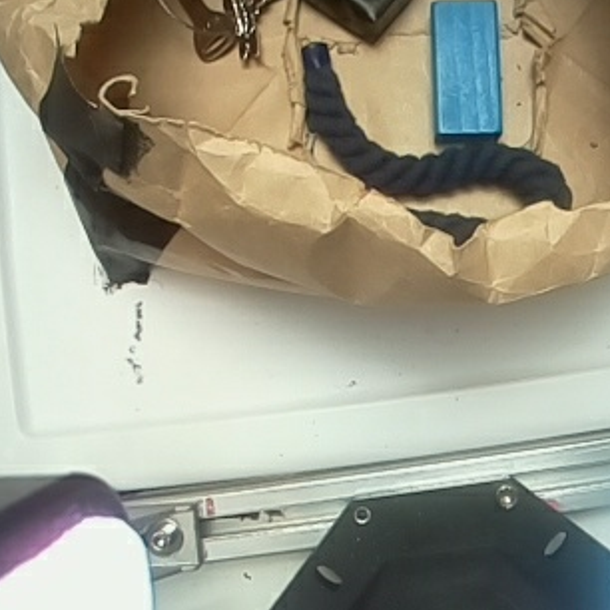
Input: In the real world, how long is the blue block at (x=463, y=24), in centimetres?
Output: about 6.5 cm
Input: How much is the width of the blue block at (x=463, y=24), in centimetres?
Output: about 2.9 cm
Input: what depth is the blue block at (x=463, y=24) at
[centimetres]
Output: about 29.1 cm
